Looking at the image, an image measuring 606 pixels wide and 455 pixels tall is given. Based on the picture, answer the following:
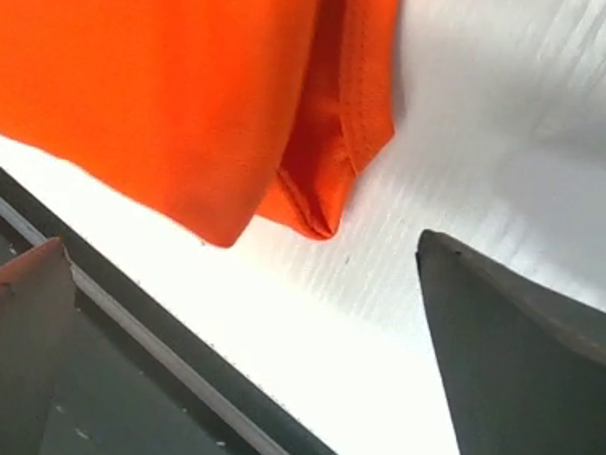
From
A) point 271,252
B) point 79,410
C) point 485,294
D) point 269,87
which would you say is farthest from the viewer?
point 79,410

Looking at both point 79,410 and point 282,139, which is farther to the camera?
point 79,410

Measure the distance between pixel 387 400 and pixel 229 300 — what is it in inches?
2.83

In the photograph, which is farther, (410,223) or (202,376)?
(202,376)

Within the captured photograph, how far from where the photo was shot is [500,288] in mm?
108

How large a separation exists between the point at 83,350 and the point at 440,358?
22.3 centimetres

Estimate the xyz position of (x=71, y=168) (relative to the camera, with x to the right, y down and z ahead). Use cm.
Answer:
(-10.8, -2.7, 28.3)

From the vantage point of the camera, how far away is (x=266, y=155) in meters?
0.185

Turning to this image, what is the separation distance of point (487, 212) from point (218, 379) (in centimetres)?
14.2

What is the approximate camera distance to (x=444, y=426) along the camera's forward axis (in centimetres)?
22.0

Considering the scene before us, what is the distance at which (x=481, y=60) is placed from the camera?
0.174 m

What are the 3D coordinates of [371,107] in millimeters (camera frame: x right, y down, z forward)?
(20, -36, 185)

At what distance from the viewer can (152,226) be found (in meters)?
0.265

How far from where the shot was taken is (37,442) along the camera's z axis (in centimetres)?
12.3

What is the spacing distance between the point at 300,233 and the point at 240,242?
39 mm

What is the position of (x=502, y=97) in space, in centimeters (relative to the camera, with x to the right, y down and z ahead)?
(5.4, -3.5, 17.2)

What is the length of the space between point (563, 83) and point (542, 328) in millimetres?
92

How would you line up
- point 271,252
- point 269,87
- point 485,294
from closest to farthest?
point 485,294 → point 269,87 → point 271,252

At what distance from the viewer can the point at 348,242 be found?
0.706 feet

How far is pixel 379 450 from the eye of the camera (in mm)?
236

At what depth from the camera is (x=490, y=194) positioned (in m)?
0.184

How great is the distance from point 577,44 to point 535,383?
0.100m

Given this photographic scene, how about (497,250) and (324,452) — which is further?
(324,452)
